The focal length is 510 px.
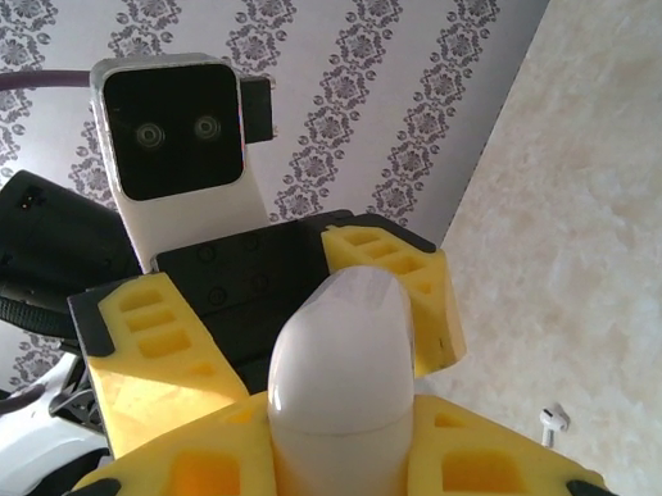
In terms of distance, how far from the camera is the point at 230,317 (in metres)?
0.176

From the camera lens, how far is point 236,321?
0.177 meters

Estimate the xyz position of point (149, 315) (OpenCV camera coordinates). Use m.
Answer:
(-0.045, 0.017, 0.127)

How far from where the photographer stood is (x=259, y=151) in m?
0.712

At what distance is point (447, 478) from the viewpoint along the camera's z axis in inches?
2.53

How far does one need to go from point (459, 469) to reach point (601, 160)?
48.2cm

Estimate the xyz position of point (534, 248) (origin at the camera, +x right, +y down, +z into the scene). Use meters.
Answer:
(0.214, 0.000, 0.524)

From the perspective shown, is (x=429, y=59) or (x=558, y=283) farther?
(x=429, y=59)

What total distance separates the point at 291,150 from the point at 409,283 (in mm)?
609

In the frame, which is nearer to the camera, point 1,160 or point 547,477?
point 547,477

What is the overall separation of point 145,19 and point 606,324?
626 mm

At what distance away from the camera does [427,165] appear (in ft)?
2.487

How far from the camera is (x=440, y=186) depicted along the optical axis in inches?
30.34

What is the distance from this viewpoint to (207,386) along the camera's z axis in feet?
0.346

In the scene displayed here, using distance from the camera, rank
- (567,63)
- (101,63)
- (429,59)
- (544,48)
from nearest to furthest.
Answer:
(101,63) → (567,63) → (544,48) → (429,59)

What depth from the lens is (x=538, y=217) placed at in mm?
533

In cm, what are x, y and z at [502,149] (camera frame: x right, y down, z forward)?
(22.4, -12.9, 64.9)

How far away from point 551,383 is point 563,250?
127 millimetres

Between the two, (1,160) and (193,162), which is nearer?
(193,162)

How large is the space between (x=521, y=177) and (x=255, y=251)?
48.5 centimetres

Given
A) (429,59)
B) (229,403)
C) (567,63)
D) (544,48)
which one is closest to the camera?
(229,403)

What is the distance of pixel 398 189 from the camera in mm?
761

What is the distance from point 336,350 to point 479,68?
0.743 metres
